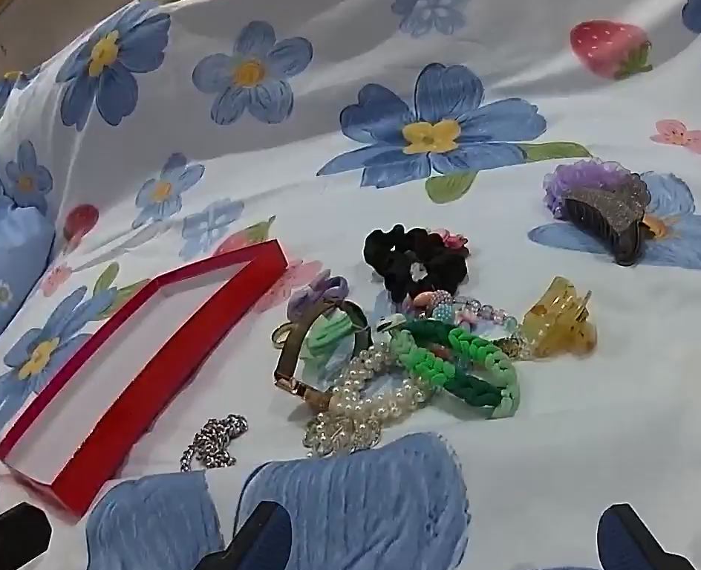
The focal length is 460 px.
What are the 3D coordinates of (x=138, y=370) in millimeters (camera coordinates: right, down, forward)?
(-198, 68, 388)

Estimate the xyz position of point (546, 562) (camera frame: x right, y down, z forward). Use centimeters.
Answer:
(6.4, 9.2, 12.3)

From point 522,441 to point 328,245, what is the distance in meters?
0.29

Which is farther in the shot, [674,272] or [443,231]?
[443,231]

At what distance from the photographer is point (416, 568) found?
5.39 inches

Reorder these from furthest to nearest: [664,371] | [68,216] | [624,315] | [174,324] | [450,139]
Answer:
[68,216], [450,139], [174,324], [624,315], [664,371]

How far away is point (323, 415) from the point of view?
23.5 cm

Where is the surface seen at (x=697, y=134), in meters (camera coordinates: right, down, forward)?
(0.398, -0.211, 0.420)

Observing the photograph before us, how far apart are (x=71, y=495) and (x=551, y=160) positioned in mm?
501

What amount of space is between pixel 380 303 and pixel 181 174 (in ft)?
1.76

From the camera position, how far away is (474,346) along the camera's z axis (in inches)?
8.83

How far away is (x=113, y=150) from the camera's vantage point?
72.3 cm

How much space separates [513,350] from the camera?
0.761 ft

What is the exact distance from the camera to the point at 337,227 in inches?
17.79

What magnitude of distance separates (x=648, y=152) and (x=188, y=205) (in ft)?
2.03

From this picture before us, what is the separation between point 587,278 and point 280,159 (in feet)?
1.65

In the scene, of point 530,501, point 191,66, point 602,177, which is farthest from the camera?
point 191,66

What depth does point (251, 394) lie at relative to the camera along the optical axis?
0.28m

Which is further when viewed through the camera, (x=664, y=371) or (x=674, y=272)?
(x=674, y=272)

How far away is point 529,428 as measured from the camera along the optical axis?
0.555 feet

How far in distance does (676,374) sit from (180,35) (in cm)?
76.8

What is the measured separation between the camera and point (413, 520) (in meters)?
0.15

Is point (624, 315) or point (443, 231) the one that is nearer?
point (624, 315)
